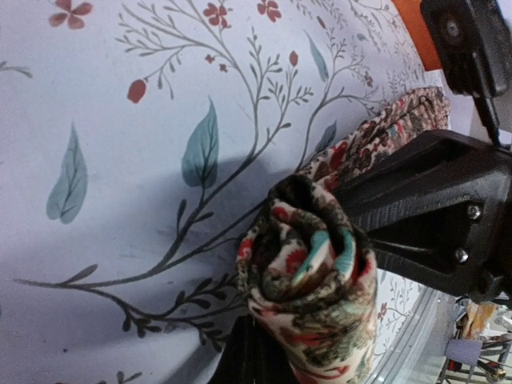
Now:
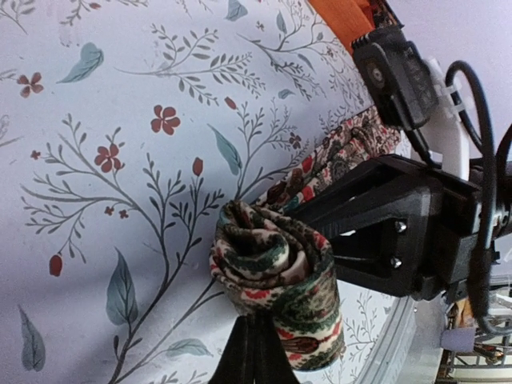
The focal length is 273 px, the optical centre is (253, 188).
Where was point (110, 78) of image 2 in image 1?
out of view
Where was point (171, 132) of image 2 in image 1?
[273, 20]
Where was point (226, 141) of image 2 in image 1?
[317, 50]
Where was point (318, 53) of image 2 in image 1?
[386, 19]
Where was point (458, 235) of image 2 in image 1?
moved
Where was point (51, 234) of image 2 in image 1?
[142, 57]
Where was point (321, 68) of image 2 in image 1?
[388, 32]
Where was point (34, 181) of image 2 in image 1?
[138, 5]
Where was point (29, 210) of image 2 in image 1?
[123, 27]
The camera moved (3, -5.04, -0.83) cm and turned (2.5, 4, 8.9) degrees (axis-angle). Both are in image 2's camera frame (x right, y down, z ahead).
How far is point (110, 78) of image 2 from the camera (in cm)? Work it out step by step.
Same point in image 1: out of view, so can't triangulate
Depth ≈ 11.0 cm
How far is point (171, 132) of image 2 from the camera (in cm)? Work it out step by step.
Same point in image 1: (273, 20)
Lens distortion: too large to triangulate
Depth ≈ 13.0 cm
